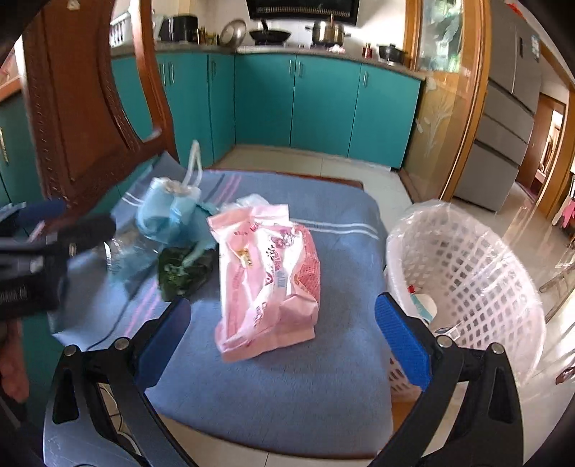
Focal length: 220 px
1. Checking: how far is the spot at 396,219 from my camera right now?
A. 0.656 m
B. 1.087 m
B. 1.087 m
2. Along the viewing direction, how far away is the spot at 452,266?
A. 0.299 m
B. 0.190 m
A. 0.299 m
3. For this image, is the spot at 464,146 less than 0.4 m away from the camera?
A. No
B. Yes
A. No
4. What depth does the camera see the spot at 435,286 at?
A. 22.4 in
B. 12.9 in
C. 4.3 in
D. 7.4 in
B. 12.9 in
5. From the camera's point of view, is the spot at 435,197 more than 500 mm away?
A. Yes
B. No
A. Yes
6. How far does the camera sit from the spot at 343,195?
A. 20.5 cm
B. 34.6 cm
B. 34.6 cm
